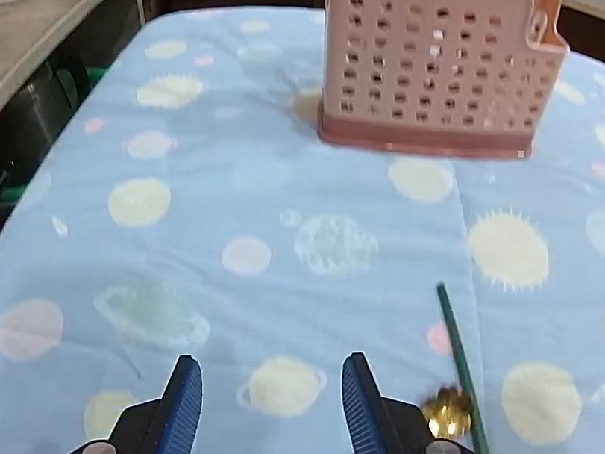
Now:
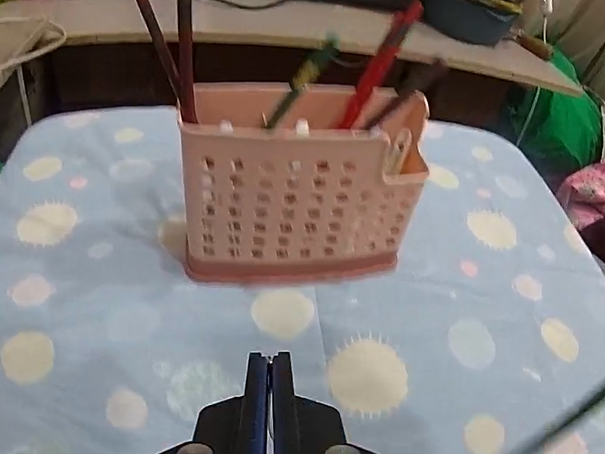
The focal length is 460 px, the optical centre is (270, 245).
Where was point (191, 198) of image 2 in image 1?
[333, 44]
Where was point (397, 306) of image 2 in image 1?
[535, 189]
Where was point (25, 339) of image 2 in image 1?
[138, 186]
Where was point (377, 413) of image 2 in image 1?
[519, 286]
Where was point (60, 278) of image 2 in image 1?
[182, 134]
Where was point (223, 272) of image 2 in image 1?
[359, 134]
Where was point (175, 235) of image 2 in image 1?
[306, 104]
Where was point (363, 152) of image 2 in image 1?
[509, 7]
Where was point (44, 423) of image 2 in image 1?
[149, 265]
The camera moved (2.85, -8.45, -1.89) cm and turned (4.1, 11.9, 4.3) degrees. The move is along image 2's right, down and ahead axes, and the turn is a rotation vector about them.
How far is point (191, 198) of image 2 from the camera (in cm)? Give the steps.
In image 1: (333, 44)
Lens distortion: too large to triangulate
Depth by eye ≈ 32.0 cm
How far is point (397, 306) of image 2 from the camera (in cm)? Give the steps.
In image 1: (535, 189)
Lens distortion: too large to triangulate
Depth by eye ≈ 37.5 cm
